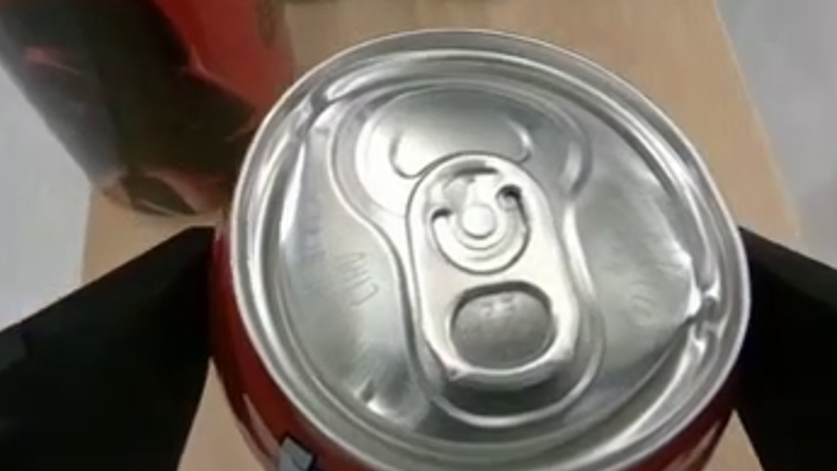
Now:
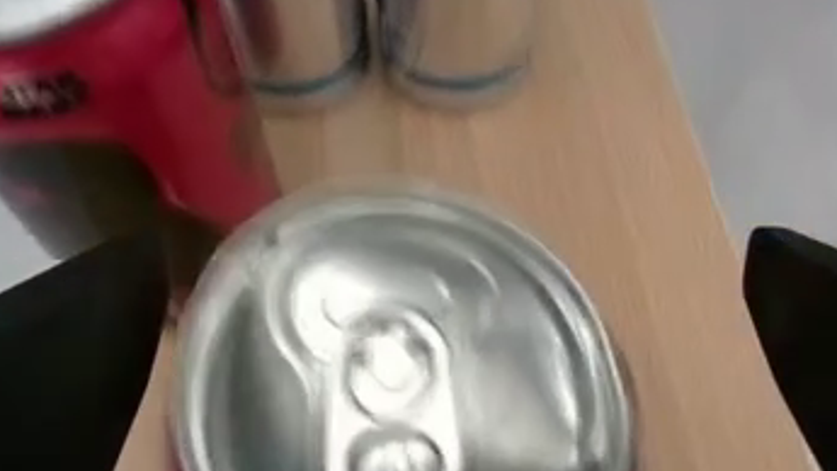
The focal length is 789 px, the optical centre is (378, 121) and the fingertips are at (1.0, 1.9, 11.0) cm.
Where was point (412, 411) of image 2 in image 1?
[509, 260]
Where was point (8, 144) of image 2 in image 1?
out of view
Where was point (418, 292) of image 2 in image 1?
[497, 138]
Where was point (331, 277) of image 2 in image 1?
[396, 127]
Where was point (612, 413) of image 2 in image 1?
[724, 251]
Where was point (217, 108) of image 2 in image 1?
out of view
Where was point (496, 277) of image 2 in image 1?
[579, 124]
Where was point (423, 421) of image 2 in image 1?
[522, 270]
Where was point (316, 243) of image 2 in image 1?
[375, 93]
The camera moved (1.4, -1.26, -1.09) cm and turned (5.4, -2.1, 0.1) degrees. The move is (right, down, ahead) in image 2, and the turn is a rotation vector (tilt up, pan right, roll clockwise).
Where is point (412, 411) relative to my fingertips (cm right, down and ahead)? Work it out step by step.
Match in image 1: (509, 260)
Lens distortion: small
Without the rotation = (509, 260) rotated by (-5.4, 2.1, -0.1) degrees = (542, 339)
Parallax in x = 542 − 412 = 130 px
Pixels from centre = 542 − 378 = 164 px
Depth = (focal length × move right − pixels from centre × move ahead) ÷ parallax = (789 × 1.4 − 164 × (-1.09)) ÷ 130 = (1104.6 − (-178.76)) ÷ 130 = 1283.36 ÷ 130 = 9.9 cm
Right of the camera = (x − centre x) × depth ÷ focal length = (412 − 378) × 9.9 ÷ 789 = 0.4 cm
Down from the camera = (y − centre y) × depth ÷ focal length = (411 − 121) × 9.9 ÷ 789 = 3.6 cm
Offset = (right, down, depth) − fingertips = (0.4, 3.6, 9.9) − (1.0, 1.9, 11.0) = (-0.6, 1.7, -1.1) cm
Between the fingers? maybe
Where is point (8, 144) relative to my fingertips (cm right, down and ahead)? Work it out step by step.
Match in image 1: out of view, so can't triangulate
Depth ≈ 14.6 cm
Right of the camera = (x − centre x) × depth ÷ focal length = (8 − 378) × 14.6 ÷ 789 = -6.8 cm
Down from the camera = (y − centre y) × depth ÷ focal length = (144 − 121) × 14.6 ÷ 789 = 0.4 cm
Offset = (right, down, depth) − fingertips = (-6.8, 0.4, 14.6) − (1.0, 1.9, 11.0) = (-7.8, -1.5, 3.6) cm
Between the fingers? no
